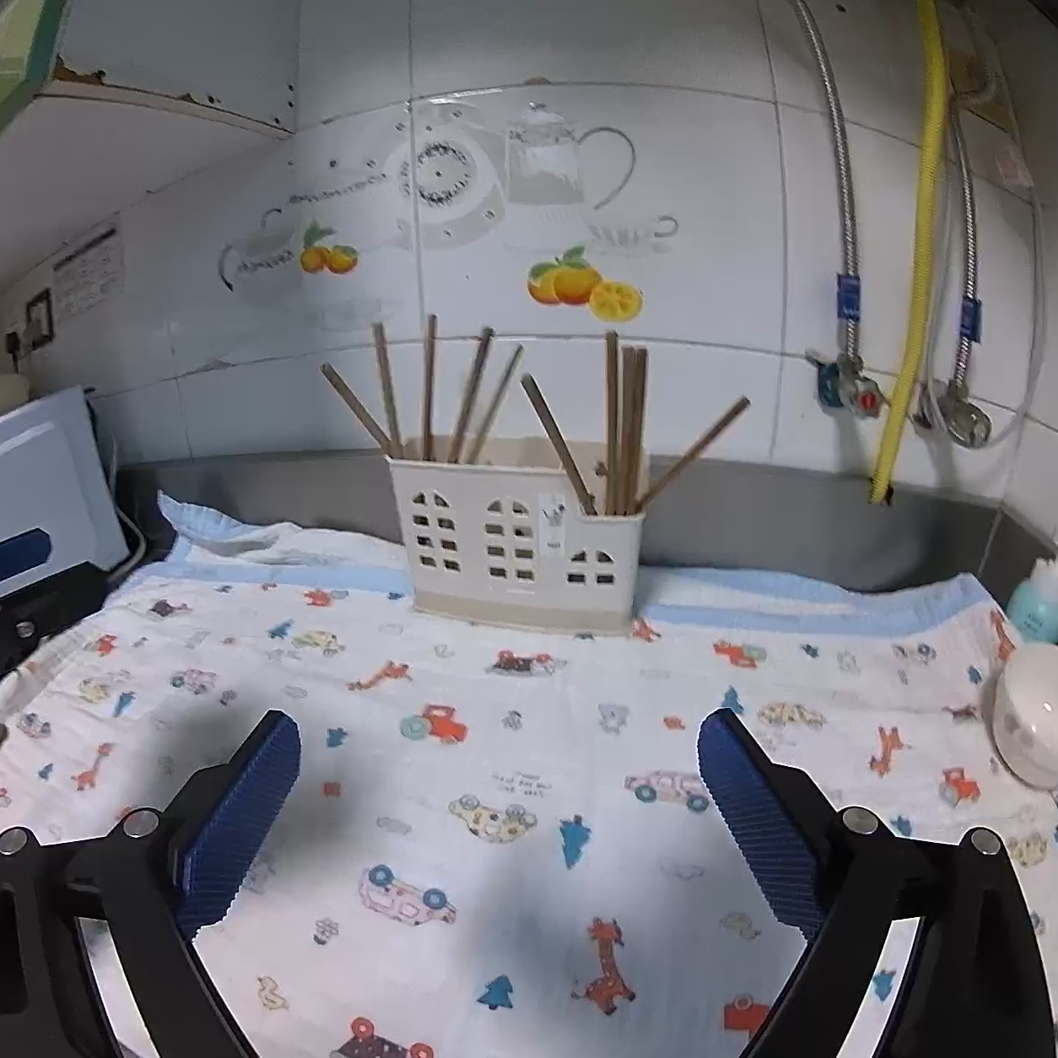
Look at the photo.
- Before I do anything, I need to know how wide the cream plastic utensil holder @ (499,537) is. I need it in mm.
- 189mm
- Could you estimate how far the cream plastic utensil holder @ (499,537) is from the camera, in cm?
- 39.2cm
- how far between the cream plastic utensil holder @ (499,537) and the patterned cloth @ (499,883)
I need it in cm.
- 24.4cm
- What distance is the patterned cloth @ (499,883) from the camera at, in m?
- 0.238m
